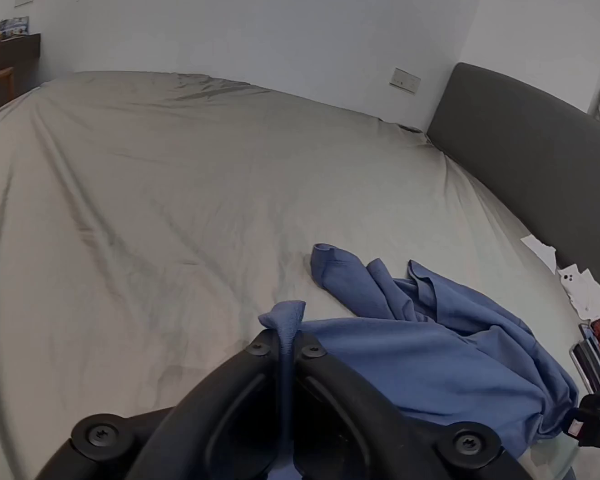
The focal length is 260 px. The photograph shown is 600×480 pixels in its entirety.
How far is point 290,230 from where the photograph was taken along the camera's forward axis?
0.366 metres

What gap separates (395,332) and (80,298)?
1.005 feet

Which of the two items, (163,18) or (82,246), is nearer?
(82,246)

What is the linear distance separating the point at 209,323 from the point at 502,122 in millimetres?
1257

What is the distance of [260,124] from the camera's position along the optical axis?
0.663 meters

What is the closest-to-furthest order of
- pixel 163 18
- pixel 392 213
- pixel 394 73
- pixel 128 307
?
pixel 128 307
pixel 392 213
pixel 163 18
pixel 394 73

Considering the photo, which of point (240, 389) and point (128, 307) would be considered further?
point (128, 307)

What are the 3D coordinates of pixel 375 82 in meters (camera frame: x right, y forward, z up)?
(0.396, 1.130, 0.800)

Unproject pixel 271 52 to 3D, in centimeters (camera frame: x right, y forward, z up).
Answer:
(-12.5, 97.0, 85.5)

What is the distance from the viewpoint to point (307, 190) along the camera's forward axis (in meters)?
0.464

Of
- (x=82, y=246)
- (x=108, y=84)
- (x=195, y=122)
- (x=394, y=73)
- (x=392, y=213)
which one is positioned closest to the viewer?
(x=82, y=246)

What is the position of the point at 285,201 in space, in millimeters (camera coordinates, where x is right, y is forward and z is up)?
(-24, 418, 63)

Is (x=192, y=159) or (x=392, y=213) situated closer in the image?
(x=192, y=159)

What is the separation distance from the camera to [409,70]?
1091 millimetres

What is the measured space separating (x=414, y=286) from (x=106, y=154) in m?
0.554

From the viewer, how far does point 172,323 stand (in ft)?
0.712

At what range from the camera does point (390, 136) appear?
1001mm

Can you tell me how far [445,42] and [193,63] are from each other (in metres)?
1.325

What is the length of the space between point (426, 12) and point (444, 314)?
144.8 cm

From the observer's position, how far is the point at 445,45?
99.0 centimetres

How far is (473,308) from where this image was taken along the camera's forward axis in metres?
0.271

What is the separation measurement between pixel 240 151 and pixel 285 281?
0.331m

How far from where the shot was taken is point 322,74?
1.075 metres
